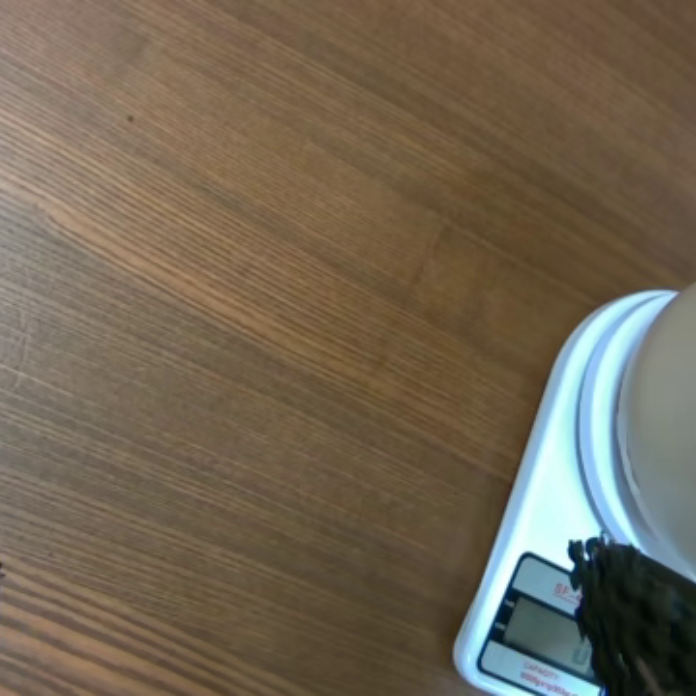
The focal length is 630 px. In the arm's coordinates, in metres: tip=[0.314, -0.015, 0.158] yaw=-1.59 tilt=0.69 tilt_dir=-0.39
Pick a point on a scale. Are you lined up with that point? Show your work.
Scale: pixel (521, 648)
Going straight down, the gripper lands at: (177, 500)
Offset right in the image ≈ 0.149 m
Offset up in the image ≈ -0.063 m
Image right, in the arm's axes = (cos(yaw), sin(yaw)) = (cos(-1.59), sin(-1.59)) = (-0.019, -1.000)
Image up, in the arm's axes = (-sin(yaw), cos(yaw)) = (1.000, -0.019)
Move = offset right · image right + offset up · image up = 0.149 · (-0.019, -1.000) + (-0.063) · (1.000, -0.019) = (-0.066, -0.148) m
Target = tip + move = (0.314, -0.015) + (-0.066, -0.148) = (0.248, -0.163) m
Distance to move = √((-0.066)² + (-0.148)²) = 0.162 m
Lined up (within 0.02 m)? 0.162 ≥ 0.02, so no
